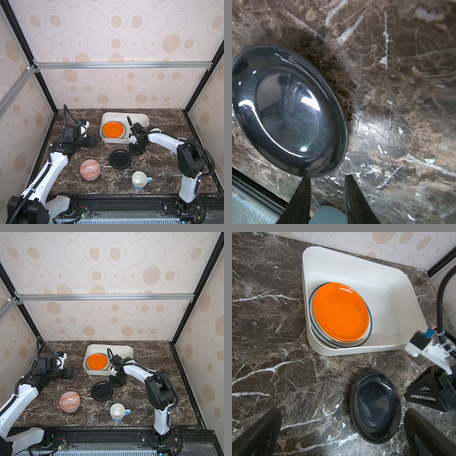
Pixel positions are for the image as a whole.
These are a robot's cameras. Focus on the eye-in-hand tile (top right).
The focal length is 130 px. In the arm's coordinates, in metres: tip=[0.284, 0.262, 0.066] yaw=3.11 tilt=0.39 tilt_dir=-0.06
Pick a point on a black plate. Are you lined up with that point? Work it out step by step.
Black plate: at (288, 110)
Spot straight below the gripper: (340, 150)
Offset right in the picture: about -0.063 m
Offset up in the picture: about 0.026 m
Picture right, in the arm's axes = (cos(yaw), sin(yaw)) = (cos(3.11), sin(3.11)) = (-1.000, 0.032)
Picture up, in the arm's axes = (-sin(yaw), cos(yaw)) = (-0.032, -1.000)
Move = offset right * picture right + offset up * picture up = -0.063 * (-1.000, 0.032) + 0.026 * (-0.032, -1.000) = (0.062, -0.028) m
New position = tip + move = (0.284, 0.262) + (0.062, -0.028) = (0.346, 0.234) m
Distance to move = sqrt(0.062^2 + (-0.028)^2) = 0.068 m
Lined up (within 0.02 m)? 0.068 >= 0.02, so no
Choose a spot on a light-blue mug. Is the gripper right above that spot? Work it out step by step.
Light-blue mug: at (327, 215)
Spot straight below the gripper: (340, 150)
Offset right in the picture: about -0.016 m
Offset up in the picture: about -0.130 m
Picture right, in the arm's axes = (cos(yaw), sin(yaw)) = (cos(3.11), sin(3.11)) = (-1.000, 0.032)
Picture up, in the arm's axes = (-sin(yaw), cos(yaw)) = (-0.032, -1.000)
Move = offset right * picture right + offset up * picture up = -0.016 * (-1.000, 0.032) + (-0.130) * (-0.032, -1.000) = (0.020, 0.129) m
New position = tip + move = (0.284, 0.262) + (0.020, 0.129) = (0.304, 0.391) m
Distance to move = sqrt(0.020^2 + 0.129^2) = 0.131 m
Lined up (within 0.02 m)? 0.131 >= 0.02, so no
